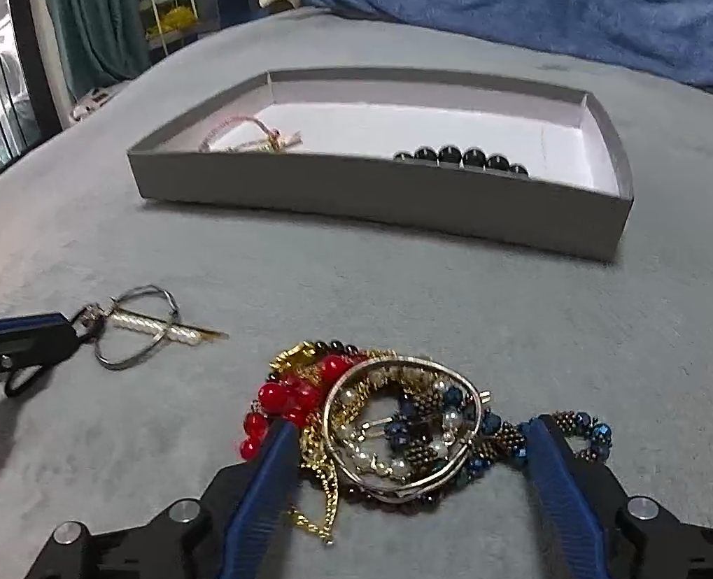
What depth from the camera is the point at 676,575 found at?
0.143ft

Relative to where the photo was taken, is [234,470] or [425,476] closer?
[234,470]

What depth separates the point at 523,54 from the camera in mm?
603

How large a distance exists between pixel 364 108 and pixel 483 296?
0.798ft

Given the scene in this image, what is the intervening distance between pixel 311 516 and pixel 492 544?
51 millimetres

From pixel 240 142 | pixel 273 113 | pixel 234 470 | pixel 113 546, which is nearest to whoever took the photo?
pixel 113 546

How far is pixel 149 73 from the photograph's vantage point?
60.2 centimetres

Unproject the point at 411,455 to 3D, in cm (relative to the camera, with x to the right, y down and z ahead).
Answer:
(1.5, 4.7, 11.6)

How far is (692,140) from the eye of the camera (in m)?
0.315

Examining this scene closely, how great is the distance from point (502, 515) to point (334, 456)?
0.168ft

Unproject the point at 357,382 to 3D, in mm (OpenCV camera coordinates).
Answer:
(0, 30, 136)

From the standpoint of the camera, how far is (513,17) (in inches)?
27.76

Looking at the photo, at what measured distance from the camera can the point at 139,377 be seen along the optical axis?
6.06 inches

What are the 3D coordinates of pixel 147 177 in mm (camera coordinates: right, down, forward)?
(-134, -72, 246)

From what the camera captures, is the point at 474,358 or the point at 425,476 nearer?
the point at 425,476

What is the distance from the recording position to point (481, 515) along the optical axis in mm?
104

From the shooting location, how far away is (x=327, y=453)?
119 mm

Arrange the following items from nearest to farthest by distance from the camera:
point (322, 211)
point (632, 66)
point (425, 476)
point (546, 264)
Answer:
point (425, 476), point (546, 264), point (322, 211), point (632, 66)

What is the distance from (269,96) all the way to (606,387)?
1.223ft

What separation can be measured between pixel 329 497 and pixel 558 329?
0.343 feet

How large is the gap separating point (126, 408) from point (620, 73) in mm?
733

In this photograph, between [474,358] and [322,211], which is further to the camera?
[322,211]

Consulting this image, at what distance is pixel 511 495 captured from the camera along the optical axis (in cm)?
10.7
